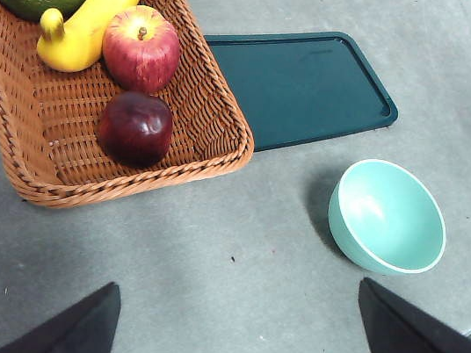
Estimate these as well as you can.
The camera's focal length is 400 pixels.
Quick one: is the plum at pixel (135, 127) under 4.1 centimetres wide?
no

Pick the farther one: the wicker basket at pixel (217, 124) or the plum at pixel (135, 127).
wicker basket

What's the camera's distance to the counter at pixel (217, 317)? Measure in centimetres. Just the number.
34

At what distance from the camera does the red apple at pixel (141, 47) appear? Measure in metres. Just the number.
0.35

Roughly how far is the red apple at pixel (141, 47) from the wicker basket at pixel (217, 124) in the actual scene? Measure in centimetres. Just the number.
9

